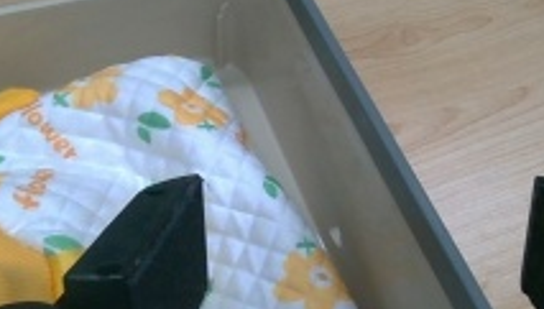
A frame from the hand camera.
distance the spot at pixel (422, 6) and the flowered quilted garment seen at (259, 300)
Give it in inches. 8.8 in
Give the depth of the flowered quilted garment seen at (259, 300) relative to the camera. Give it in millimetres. 199 mm
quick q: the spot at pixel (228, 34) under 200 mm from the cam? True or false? false
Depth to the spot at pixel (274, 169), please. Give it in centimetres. 26.5 cm
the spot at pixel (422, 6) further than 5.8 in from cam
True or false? true
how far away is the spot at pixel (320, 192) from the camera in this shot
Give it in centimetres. 23.3 cm
